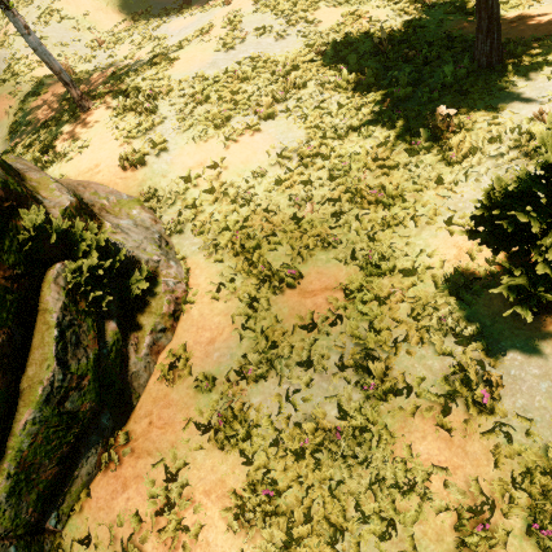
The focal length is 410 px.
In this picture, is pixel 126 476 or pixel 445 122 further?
pixel 445 122

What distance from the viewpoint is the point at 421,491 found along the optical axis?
6.11 metres

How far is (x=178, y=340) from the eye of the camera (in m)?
8.90

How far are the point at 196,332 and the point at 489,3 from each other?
34.0 ft

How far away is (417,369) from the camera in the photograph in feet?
23.1

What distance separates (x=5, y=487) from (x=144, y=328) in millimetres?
3305

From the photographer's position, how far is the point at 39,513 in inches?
275

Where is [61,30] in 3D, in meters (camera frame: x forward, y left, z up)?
(21.70, 11.99, 13.75)

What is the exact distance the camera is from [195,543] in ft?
21.5

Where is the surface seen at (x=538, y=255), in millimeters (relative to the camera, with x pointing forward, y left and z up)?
(5099, -3175, 267)

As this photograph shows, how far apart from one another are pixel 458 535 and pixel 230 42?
1502 cm

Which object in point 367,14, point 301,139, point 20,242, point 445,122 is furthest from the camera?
point 367,14

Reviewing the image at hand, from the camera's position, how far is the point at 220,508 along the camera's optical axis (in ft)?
22.1

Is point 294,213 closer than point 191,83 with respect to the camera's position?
Yes

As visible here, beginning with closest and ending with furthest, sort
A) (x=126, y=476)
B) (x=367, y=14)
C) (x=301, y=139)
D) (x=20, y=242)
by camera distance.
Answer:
(x=20, y=242)
(x=126, y=476)
(x=301, y=139)
(x=367, y=14)

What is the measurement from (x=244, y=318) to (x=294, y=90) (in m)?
7.47

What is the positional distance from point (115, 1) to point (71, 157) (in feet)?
55.7

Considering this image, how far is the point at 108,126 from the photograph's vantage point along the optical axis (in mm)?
12455

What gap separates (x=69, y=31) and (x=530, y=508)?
90.2 feet

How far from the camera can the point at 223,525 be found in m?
6.58

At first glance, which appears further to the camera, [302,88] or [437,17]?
[437,17]

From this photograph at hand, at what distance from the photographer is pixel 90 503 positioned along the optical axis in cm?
747

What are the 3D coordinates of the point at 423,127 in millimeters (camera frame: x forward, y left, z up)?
(10008, -3618, 3690)
